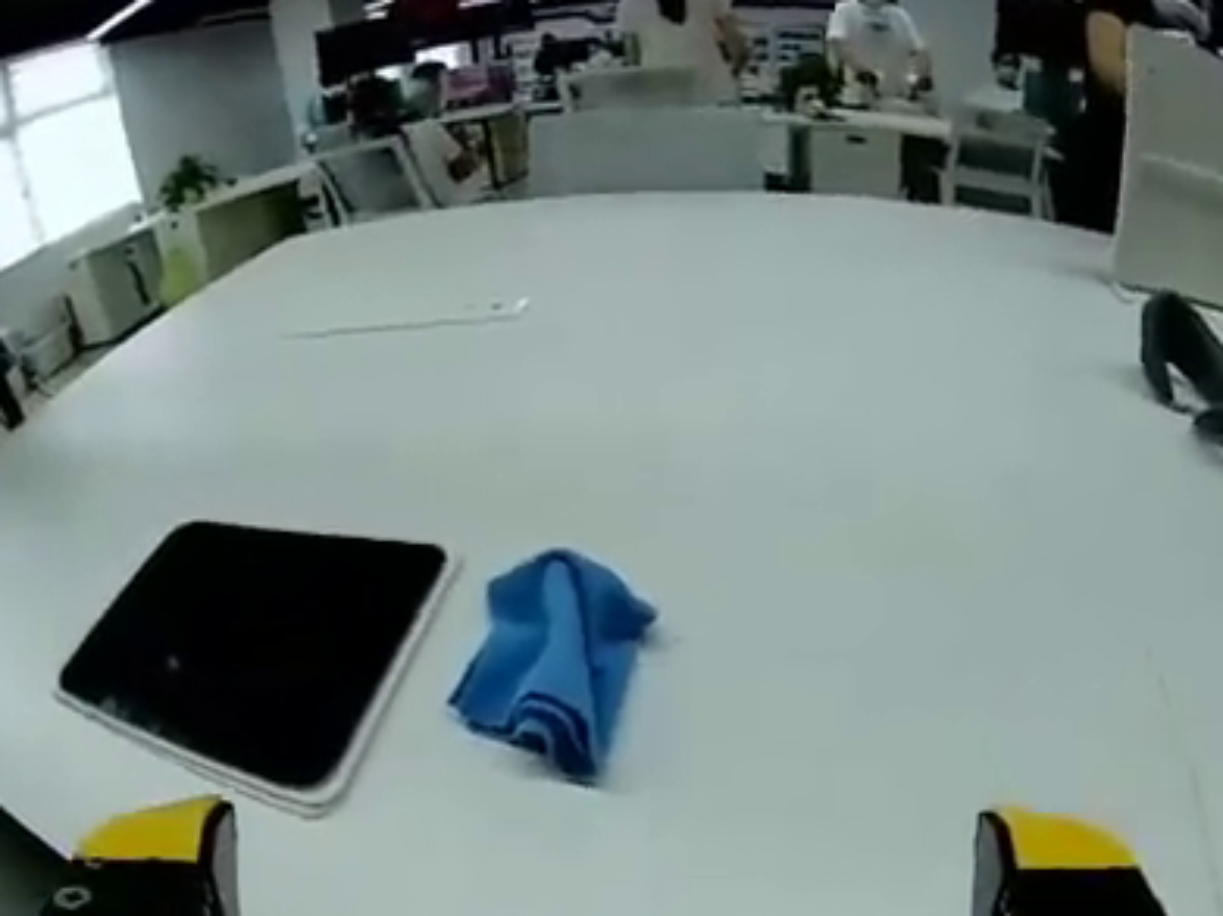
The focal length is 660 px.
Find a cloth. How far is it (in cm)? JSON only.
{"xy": [558, 654], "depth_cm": 26.2}
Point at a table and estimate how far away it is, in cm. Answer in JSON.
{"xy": [880, 545], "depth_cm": 32.4}
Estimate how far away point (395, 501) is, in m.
0.40
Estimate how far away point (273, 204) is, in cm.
348.0
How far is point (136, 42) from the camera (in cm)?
320.4
